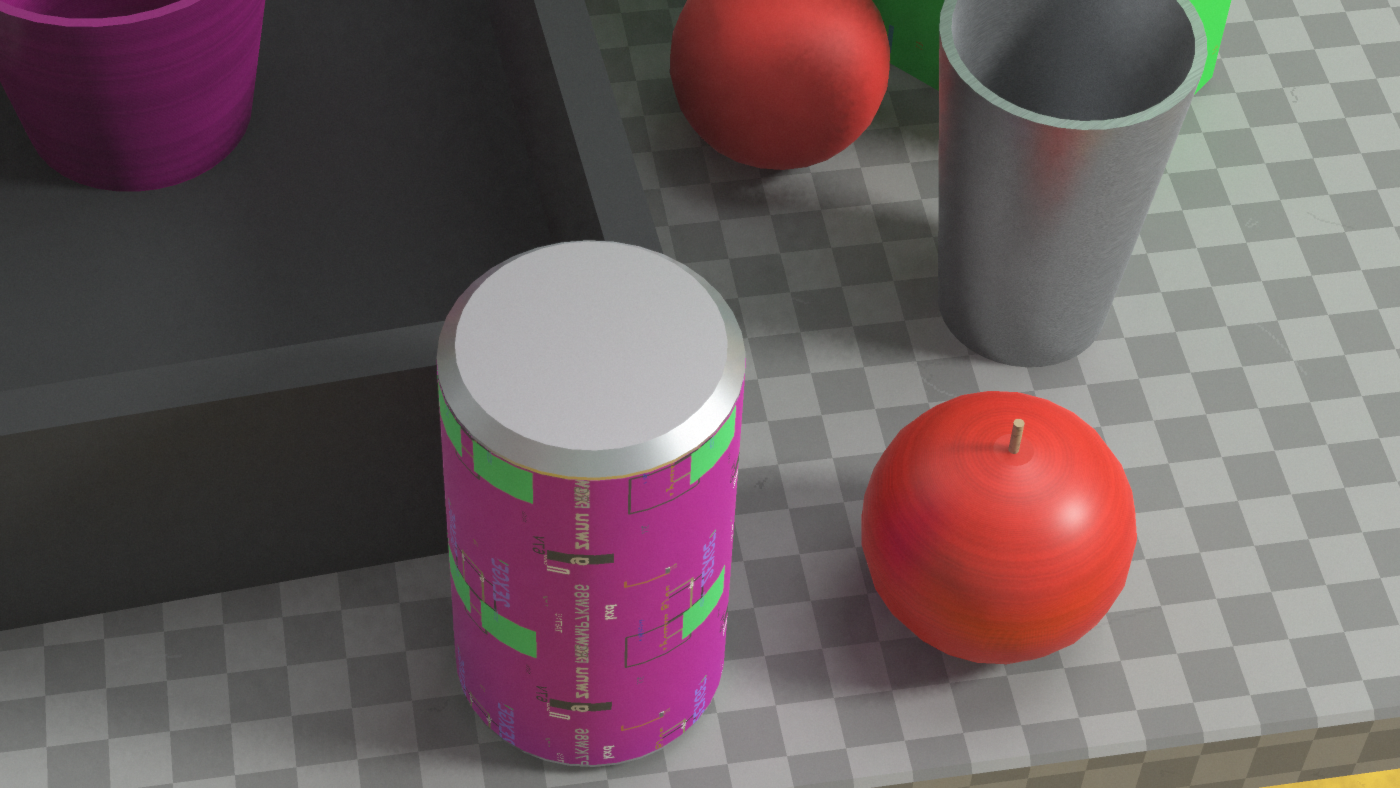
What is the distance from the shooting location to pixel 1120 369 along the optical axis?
2.426 ft

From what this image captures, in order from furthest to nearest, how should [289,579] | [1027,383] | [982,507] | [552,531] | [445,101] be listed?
[445,101] > [1027,383] > [289,579] > [982,507] > [552,531]

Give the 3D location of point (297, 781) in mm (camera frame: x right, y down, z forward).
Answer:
(-96, 92, 650)

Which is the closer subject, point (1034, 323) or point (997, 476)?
point (997, 476)

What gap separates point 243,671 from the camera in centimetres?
66.9

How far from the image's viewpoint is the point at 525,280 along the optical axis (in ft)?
1.94

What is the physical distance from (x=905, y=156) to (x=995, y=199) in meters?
0.10

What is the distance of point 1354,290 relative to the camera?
760mm

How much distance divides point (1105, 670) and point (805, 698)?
0.248 ft

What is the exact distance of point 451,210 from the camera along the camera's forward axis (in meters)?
0.76

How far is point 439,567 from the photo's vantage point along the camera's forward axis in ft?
2.27

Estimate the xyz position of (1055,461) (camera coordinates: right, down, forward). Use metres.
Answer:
(0.084, 0.016, 0.642)

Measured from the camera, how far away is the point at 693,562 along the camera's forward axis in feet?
1.97

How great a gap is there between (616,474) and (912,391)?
0.19 m

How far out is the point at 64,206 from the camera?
0.76 meters

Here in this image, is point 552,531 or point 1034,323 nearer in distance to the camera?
point 552,531

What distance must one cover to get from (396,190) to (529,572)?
206mm
